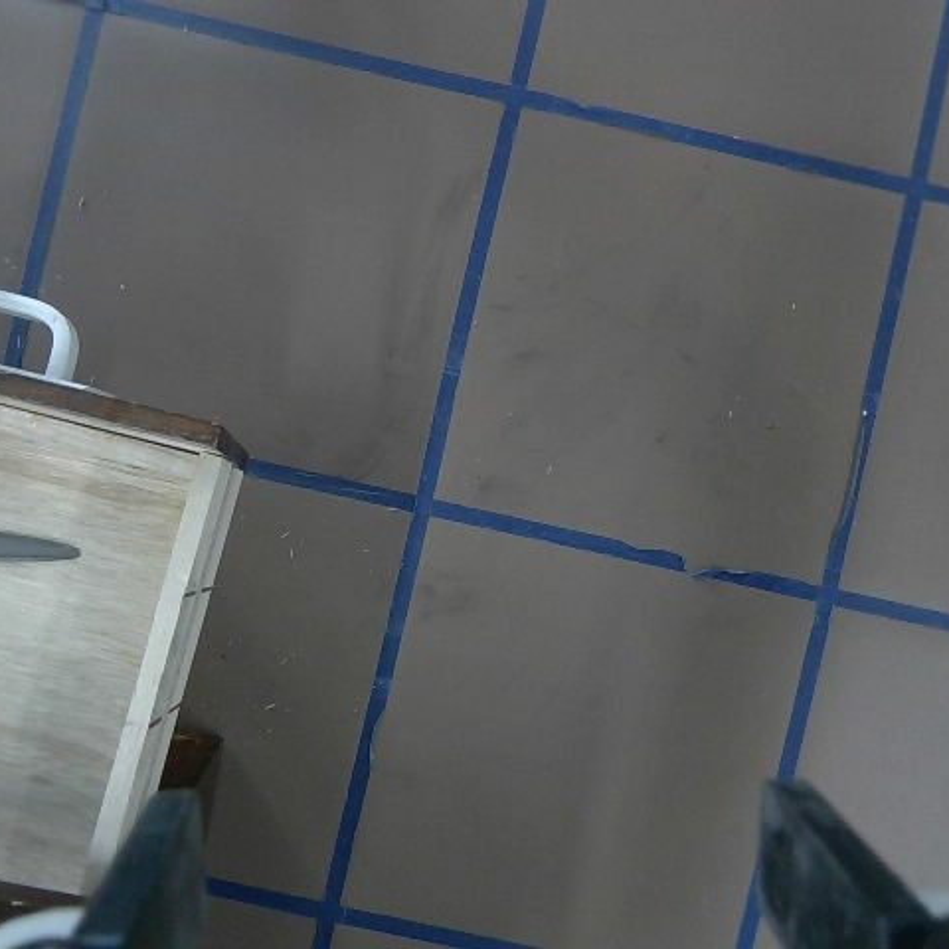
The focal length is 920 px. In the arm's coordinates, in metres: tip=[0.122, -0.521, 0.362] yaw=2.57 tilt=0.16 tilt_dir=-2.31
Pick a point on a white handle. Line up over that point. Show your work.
White handle: pixel (66, 345)
Spot straight below the gripper: (417, 612)
Gap right in the picture ≈ -0.145 m
Gap up in the picture ≈ 0.126 m
Picture right, in the arm's axes = (cos(yaw), sin(yaw)) = (cos(2.57), sin(2.57)) = (-0.841, 0.541)
Picture up, in the arm's axes = (-sin(yaw), cos(yaw)) = (-0.541, -0.841)
Move = gap right * picture right + gap up * picture up = -0.145 * (-0.841, 0.541) + 0.126 * (-0.541, -0.841) = (0.054, -0.184) m
Goal = tip + move = (0.122, -0.521) + (0.054, -0.184) = (0.176, -0.705) m
Length of the move = sqrt(0.054^2 + (-0.184)^2) = 0.192 m
Lined up to begin with (within 0.02 m)? 0.192 >= 0.02, so no
